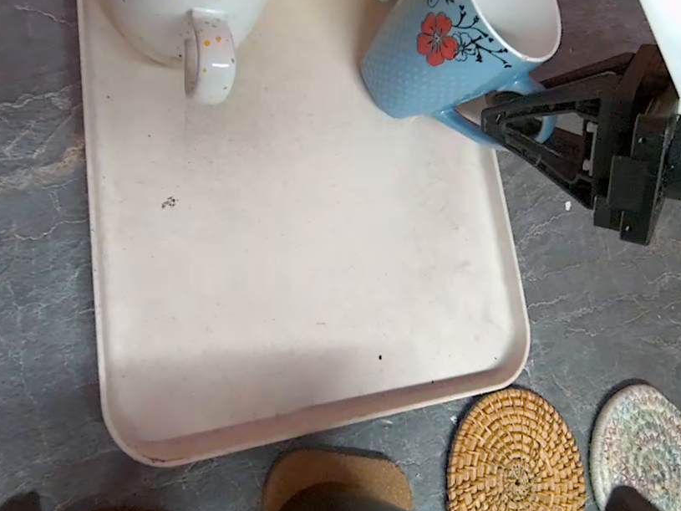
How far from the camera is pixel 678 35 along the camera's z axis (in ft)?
0.816

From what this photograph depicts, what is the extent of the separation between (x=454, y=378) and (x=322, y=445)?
0.096 metres

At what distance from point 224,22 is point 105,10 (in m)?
0.105

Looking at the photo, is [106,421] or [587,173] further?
[587,173]

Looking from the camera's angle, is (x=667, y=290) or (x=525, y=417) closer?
(x=525, y=417)

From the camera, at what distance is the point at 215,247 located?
32.5cm

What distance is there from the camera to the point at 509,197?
419 millimetres

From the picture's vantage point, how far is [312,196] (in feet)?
1.158

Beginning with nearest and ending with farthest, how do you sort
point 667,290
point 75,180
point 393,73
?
point 75,180
point 393,73
point 667,290

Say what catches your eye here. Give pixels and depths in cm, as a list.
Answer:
- light blue cup [446,50]: 30.8 cm

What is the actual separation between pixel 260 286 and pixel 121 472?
114 millimetres

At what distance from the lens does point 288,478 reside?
1.048 feet

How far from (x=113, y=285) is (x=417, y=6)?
0.722 feet

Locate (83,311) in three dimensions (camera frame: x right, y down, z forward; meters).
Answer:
(-0.134, 0.026, 0.295)

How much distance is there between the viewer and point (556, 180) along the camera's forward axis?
32.3 cm

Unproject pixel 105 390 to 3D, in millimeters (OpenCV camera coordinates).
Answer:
(-116, 60, 281)

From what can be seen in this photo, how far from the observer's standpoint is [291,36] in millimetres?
363

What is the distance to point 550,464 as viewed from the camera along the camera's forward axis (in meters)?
0.391
